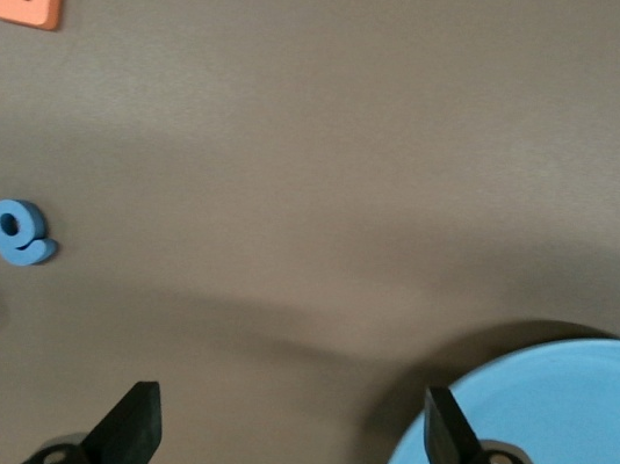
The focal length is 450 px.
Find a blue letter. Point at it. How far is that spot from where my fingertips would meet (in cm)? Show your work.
Where the fingertips would meet: at (293, 406), depth ≈ 16.4 cm
Blue letter: at (15, 232), depth ≈ 22.3 cm
Ahead = object depth − fingertip depth = 22.3 − 16.4 = 5.9 cm
Right of the fingertips ≈ -14.3 cm
Down from the fingertips ≈ -6.4 cm
Distance = √(ahead² + right² + down²) = √(5.9² + (-14.3)² + (-6.4)²) = 16.7 cm
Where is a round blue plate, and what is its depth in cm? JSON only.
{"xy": [561, 417], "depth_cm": 22.7}
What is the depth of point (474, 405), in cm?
22.5
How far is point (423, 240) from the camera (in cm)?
21.9
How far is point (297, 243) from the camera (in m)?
0.221
